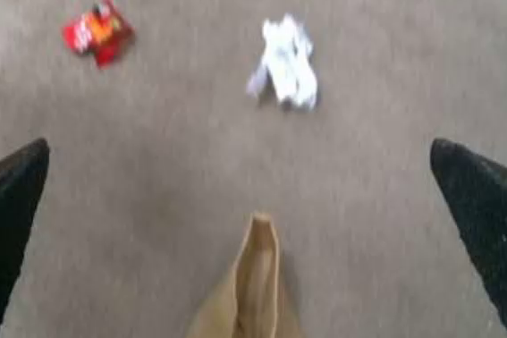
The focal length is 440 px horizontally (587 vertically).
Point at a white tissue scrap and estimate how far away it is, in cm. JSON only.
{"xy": [284, 62], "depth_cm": 44.9}
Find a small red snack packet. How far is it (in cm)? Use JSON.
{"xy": [102, 30], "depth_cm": 49.3}
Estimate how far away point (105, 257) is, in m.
0.37
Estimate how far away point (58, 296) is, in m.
0.35
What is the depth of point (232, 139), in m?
0.42
